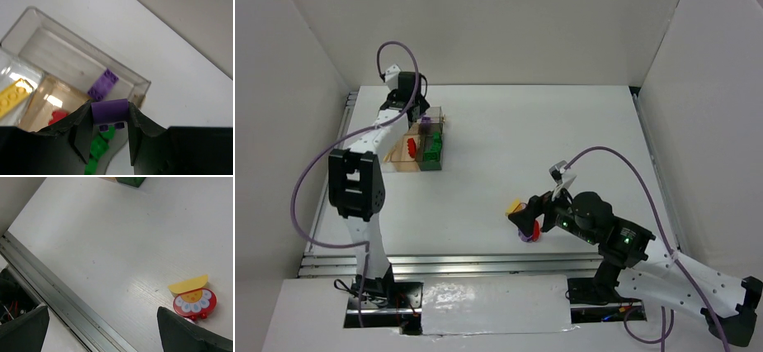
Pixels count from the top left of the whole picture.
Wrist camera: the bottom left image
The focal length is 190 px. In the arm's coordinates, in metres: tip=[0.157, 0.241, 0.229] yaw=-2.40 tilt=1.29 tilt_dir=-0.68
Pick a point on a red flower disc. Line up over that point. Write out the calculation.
Red flower disc: at (194, 302)
Spot straight below the gripper: (162, 340)
Error right in the picture ≈ 0.062 m
Error up in the picture ≈ 0.052 m
Picture right, in the arm's axes = (cos(yaw), sin(yaw)) = (cos(-2.40), sin(-2.40)) = (-0.737, -0.675)
Picture up, in the arm's axes = (-sin(yaw), cos(yaw)) = (0.675, -0.737)
Move = error right · picture right + error up · picture up = 0.062 · (-0.737, -0.675) + 0.052 · (0.675, -0.737) = (-0.011, -0.080) m
Goal = tip + move = (0.157, 0.241) + (-0.011, -0.080) = (0.146, 0.161) m
Distance to move = √((-0.011)² + (-0.080)²) = 0.081 m
Already lined up (within 0.02 m)? 0.081 ≥ 0.02, so no
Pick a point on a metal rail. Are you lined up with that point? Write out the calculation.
Metal rail: at (95, 332)
Spot straight below the gripper: (162, 340)
Error right in the picture ≈ -0.133 m
Error up in the picture ≈ 0.023 m
Picture right, in the arm's axes = (cos(yaw), sin(yaw)) = (cos(-2.40), sin(-2.40)) = (-0.737, -0.675)
Picture up, in the arm's axes = (-sin(yaw), cos(yaw)) = (0.675, -0.737)
Move = error right · picture right + error up · picture up = -0.133 · (-0.737, -0.675) + 0.023 · (0.675, -0.737) = (0.114, 0.073) m
Goal = tip + move = (0.157, 0.241) + (0.114, 0.073) = (0.271, 0.314) m
Distance to move = √(0.114² + 0.073²) = 0.135 m
Lined up (within 0.02 m)? 0.135 ≥ 0.02, so no
